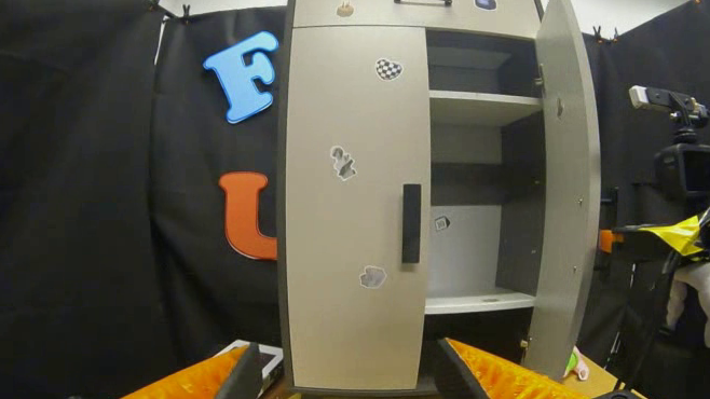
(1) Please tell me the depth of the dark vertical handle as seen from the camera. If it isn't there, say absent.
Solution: 0.564 meters
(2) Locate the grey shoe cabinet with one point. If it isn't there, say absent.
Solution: x=413, y=2
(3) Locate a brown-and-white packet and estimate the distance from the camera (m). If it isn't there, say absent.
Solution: absent
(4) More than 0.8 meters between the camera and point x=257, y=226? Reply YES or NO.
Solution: YES
